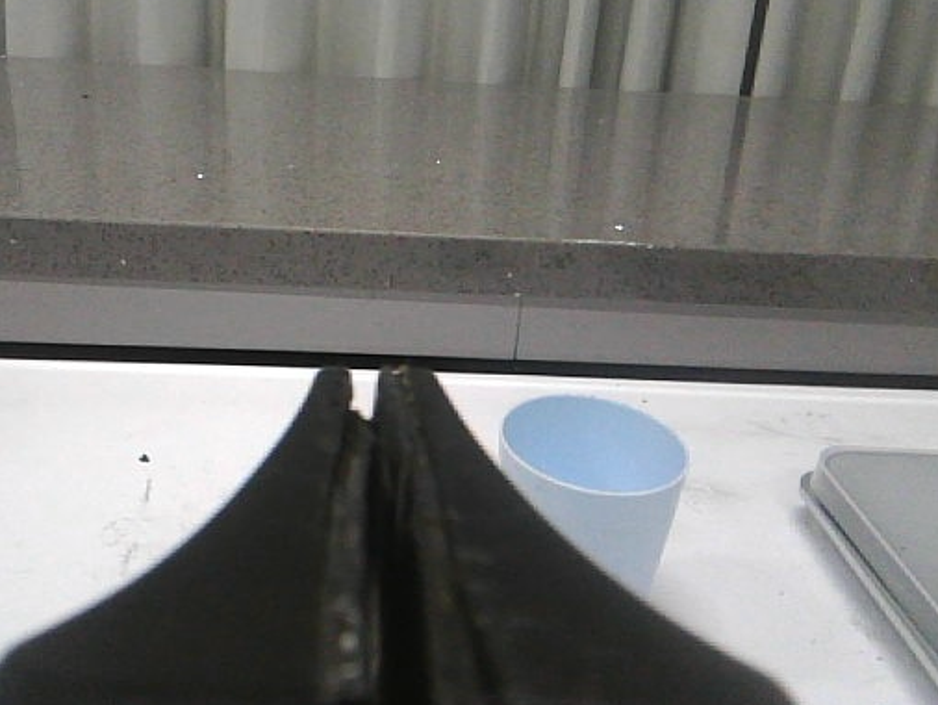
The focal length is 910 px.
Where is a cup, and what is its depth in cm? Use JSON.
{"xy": [595, 462], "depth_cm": 41.1}
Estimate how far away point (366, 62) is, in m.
1.05
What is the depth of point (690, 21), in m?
1.05
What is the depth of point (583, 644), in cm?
6.3
